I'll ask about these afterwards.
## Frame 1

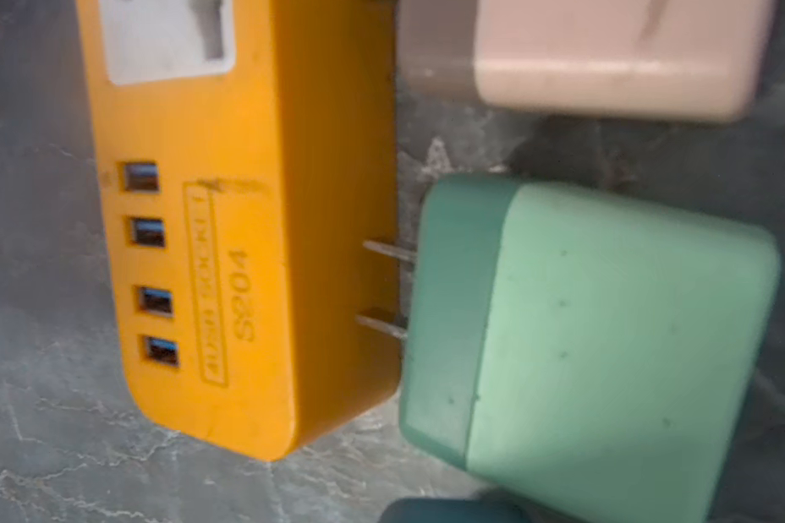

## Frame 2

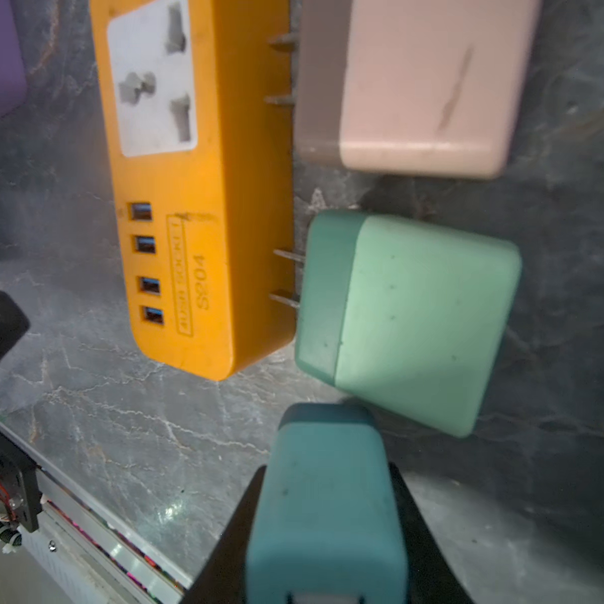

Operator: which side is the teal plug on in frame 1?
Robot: right
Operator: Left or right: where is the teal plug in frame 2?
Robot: right
